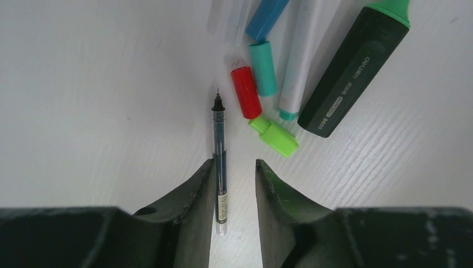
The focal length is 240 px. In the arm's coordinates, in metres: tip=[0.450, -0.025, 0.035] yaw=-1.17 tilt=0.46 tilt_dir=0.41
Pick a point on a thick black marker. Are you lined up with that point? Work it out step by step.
Thick black marker: pixel (380, 28)
Where the gripper would land: (235, 147)
Gap right in the picture ≈ 0.075 m
Gap up in the picture ≈ 0.077 m
Picture right, in the arm's axes = (cos(yaw), sin(yaw)) = (cos(-1.17), sin(-1.17)) = (0.390, -0.921)
Picture up, in the arm's axes = (-sin(yaw), cos(yaw)) = (0.921, 0.390)
Move = gap right * picture right + gap up * picture up = 0.075 * (0.390, -0.921) + 0.077 * (0.921, 0.390) = (0.100, -0.039) m
New position = tip + move = (0.450, -0.025) + (0.100, -0.039) = (0.550, -0.064) m
Distance to move = sqrt(0.100^2 + (-0.039)^2) = 0.107 m
Lined up (within 0.02 m)? 0.107 >= 0.02, so no
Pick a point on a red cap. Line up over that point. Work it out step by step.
Red cap: pixel (242, 75)
Where the gripper would land: (235, 147)
Gap right in the picture ≈ 0.004 m
Gap up in the picture ≈ 0.051 m
Picture right, in the arm's axes = (cos(yaw), sin(yaw)) = (cos(-1.17), sin(-1.17)) = (0.390, -0.921)
Picture up, in the arm's axes = (-sin(yaw), cos(yaw)) = (0.921, 0.390)
Move = gap right * picture right + gap up * picture up = 0.004 * (0.390, -0.921) + 0.051 * (0.921, 0.390) = (0.049, 0.016) m
New position = tip + move = (0.450, -0.025) + (0.049, 0.016) = (0.499, -0.009) m
Distance to move = sqrt(0.049^2 + 0.016^2) = 0.052 m
Lined up to begin with (within 0.02 m)? 0.052 >= 0.02, so no
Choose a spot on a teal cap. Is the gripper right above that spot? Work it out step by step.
Teal cap: pixel (260, 48)
Where the gripper would land: (235, 147)
Gap right in the picture ≈ 0.015 m
Gap up in the picture ≈ 0.066 m
Picture right, in the arm's axes = (cos(yaw), sin(yaw)) = (cos(-1.17), sin(-1.17)) = (0.390, -0.921)
Picture up, in the arm's axes = (-sin(yaw), cos(yaw)) = (0.921, 0.390)
Move = gap right * picture right + gap up * picture up = 0.015 * (0.390, -0.921) + 0.066 * (0.921, 0.390) = (0.067, 0.012) m
New position = tip + move = (0.450, -0.025) + (0.067, 0.012) = (0.517, -0.013) m
Distance to move = sqrt(0.067^2 + 0.012^2) = 0.068 m
Lined up (within 0.02 m)? 0.068 >= 0.02, so no
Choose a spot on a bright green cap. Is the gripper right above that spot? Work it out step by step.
Bright green cap: pixel (275, 136)
Where the gripper would land: (235, 147)
Gap right in the picture ≈ 0.026 m
Gap up in the picture ≈ 0.013 m
Picture right, in the arm's axes = (cos(yaw), sin(yaw)) = (cos(-1.17), sin(-1.17)) = (0.390, -0.921)
Picture up, in the arm's axes = (-sin(yaw), cos(yaw)) = (0.921, 0.390)
Move = gap right * picture right + gap up * picture up = 0.026 * (0.390, -0.921) + 0.013 * (0.921, 0.390) = (0.022, -0.019) m
New position = tip + move = (0.450, -0.025) + (0.022, -0.019) = (0.472, -0.044) m
Distance to move = sqrt(0.022^2 + (-0.019)^2) = 0.029 m
Lined up (within 0.02 m)? 0.029 >= 0.02, so no
